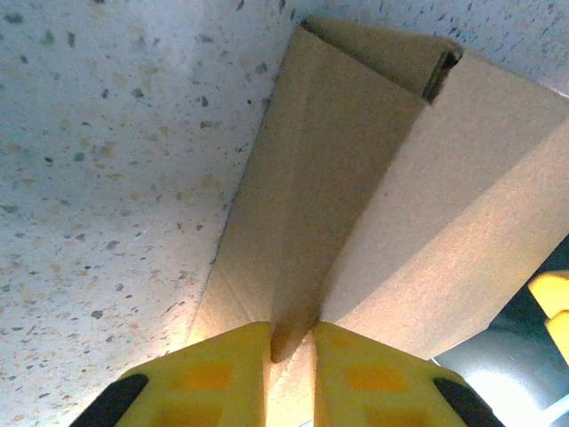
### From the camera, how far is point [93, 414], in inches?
2.1 in

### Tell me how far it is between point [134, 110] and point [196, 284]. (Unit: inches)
2.7 in

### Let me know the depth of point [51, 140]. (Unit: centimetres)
6.6 cm

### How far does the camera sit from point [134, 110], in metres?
0.071 m

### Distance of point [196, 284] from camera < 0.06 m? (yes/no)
no

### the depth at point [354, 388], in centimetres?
6.5 cm

